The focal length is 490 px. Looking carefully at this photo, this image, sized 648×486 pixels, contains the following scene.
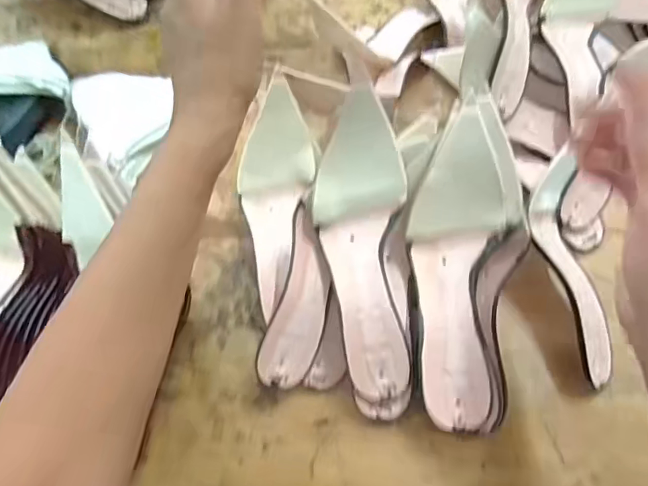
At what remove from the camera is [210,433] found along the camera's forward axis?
0.400 m

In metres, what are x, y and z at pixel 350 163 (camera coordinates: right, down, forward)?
(0.020, -0.061, 0.377)

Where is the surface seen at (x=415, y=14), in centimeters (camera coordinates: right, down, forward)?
(10.9, -27.2, 58.0)

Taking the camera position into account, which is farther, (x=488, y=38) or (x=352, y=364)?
(x=488, y=38)

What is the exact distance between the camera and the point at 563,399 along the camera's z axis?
0.396 meters

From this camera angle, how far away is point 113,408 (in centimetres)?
23.9

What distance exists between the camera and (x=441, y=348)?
366mm

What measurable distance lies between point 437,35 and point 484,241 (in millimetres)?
299

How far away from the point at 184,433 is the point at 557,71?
481 millimetres

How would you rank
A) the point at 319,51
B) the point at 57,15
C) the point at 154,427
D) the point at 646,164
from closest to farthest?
the point at 646,164 < the point at 154,427 < the point at 319,51 < the point at 57,15

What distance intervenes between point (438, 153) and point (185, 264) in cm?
20.4

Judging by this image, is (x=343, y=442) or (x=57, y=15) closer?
(x=343, y=442)

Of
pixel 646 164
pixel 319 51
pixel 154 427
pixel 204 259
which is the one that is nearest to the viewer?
pixel 646 164

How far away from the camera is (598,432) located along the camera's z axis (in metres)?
0.383

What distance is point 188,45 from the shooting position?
0.923ft

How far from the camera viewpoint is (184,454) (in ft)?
1.291

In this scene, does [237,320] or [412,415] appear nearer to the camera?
[412,415]

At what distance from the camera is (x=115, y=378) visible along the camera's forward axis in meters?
0.241

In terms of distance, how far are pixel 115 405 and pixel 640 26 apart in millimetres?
612

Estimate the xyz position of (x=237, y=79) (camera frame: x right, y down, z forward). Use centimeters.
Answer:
(-5.0, -9.4, 28.0)

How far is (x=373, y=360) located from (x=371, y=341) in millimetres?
16

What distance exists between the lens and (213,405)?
0.413 metres

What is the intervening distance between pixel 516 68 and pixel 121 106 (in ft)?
1.388
